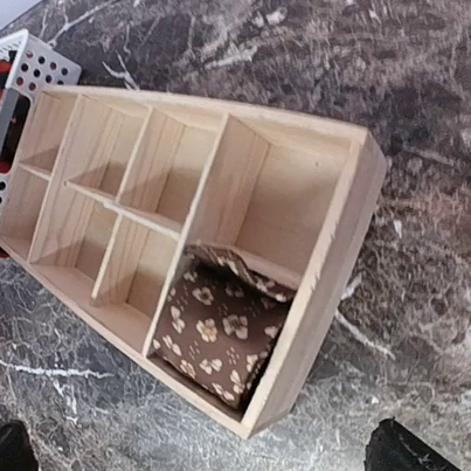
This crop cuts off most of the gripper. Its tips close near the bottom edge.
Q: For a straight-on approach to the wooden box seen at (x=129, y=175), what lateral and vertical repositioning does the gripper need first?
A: 4.9 centimetres left / 1.5 centimetres up
